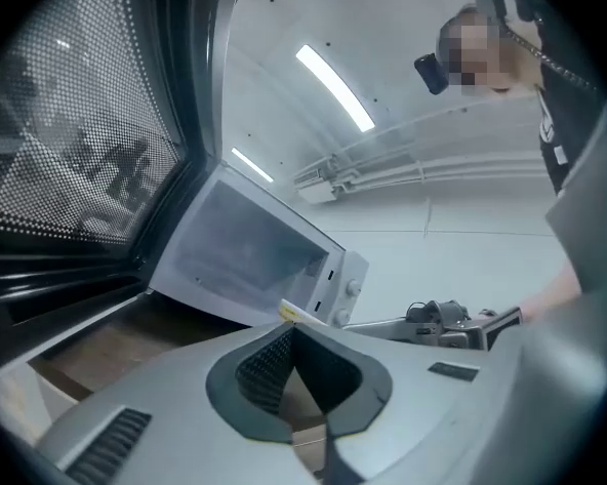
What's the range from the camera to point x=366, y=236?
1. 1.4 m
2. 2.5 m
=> 2. 2.5 m
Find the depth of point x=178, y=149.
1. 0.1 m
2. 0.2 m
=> 1. 0.1 m
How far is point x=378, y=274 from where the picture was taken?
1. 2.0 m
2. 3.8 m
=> 1. 2.0 m
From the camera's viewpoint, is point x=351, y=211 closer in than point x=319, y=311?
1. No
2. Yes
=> 1. No
